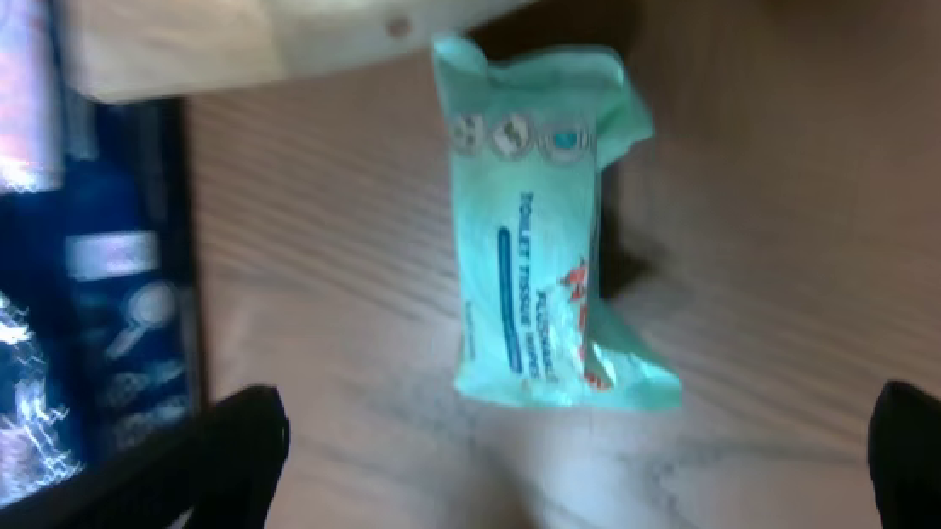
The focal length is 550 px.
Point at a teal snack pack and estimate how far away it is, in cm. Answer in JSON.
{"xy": [548, 118], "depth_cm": 15.5}
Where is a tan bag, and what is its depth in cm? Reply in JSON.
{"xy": [220, 2], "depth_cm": 15.4}
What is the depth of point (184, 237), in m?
0.212
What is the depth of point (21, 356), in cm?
16.9
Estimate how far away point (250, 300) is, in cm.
22.3
